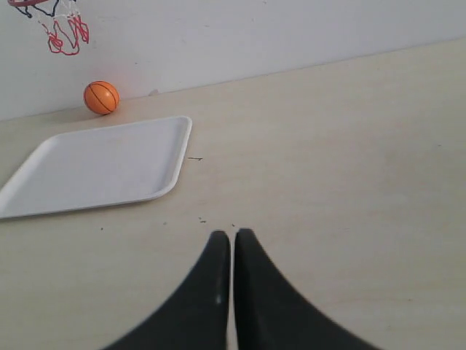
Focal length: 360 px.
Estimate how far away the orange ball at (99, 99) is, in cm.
65.2
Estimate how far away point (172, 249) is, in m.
0.359
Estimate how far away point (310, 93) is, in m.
0.568
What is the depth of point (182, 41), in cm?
62.7
